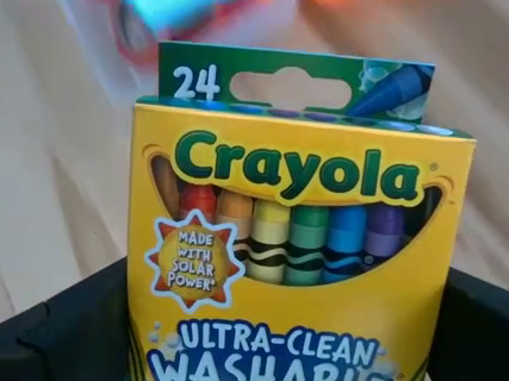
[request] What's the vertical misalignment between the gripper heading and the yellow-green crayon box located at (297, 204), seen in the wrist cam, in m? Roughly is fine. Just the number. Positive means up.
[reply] +0.03
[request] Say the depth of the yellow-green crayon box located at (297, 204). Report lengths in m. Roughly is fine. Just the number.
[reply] 0.08
